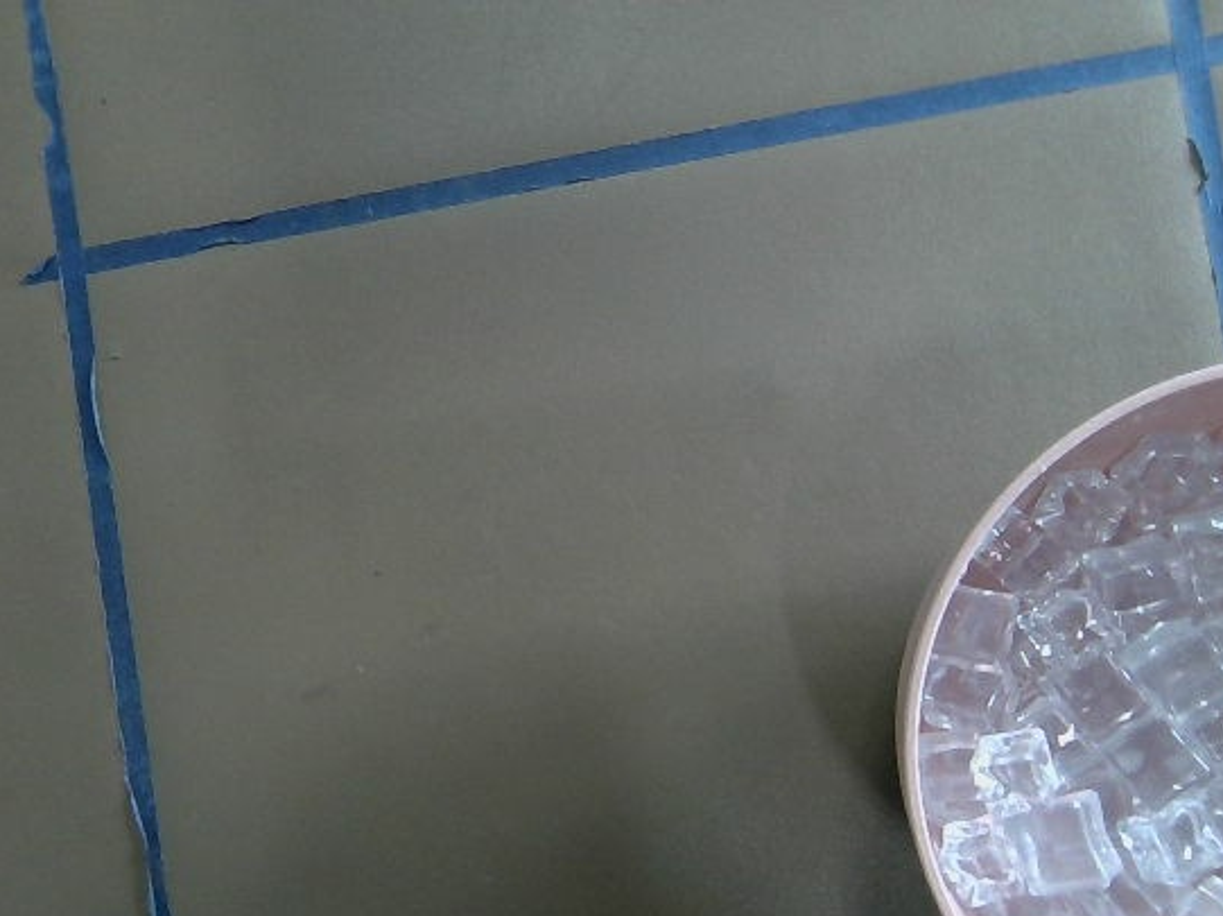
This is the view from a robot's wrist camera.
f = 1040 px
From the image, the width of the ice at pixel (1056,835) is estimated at 1.1 inches.
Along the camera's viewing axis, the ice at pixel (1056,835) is 11.8 inches out.
